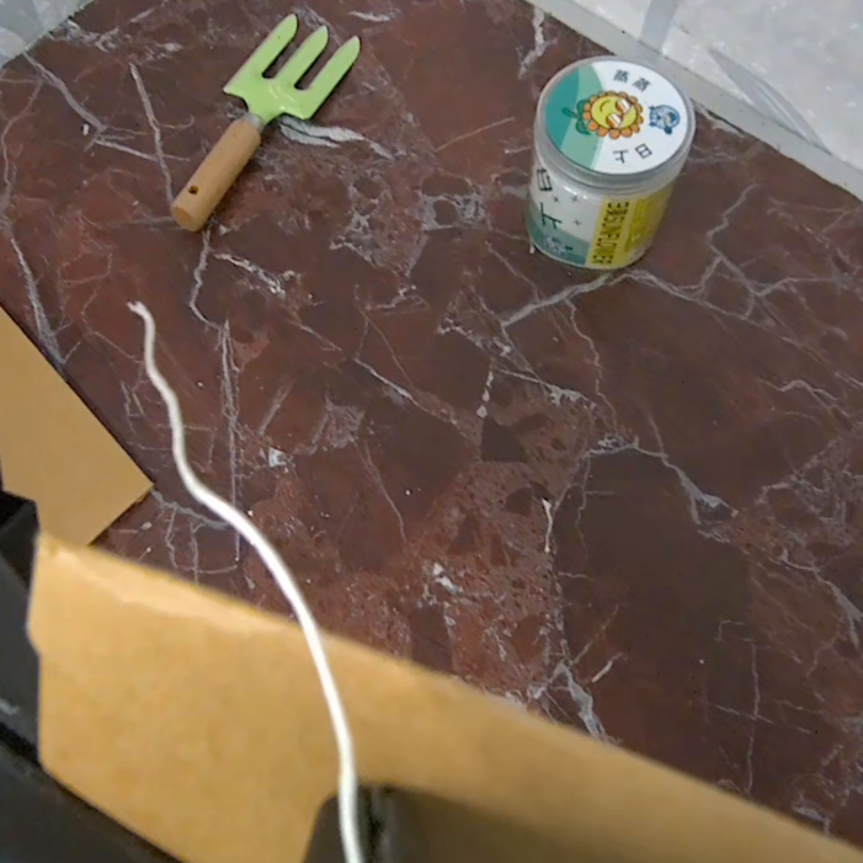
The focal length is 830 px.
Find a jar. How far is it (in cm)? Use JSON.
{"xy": [612, 113], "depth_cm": 45.3}
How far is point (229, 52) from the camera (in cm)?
61.9
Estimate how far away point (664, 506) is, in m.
0.446
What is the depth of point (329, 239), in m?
0.538
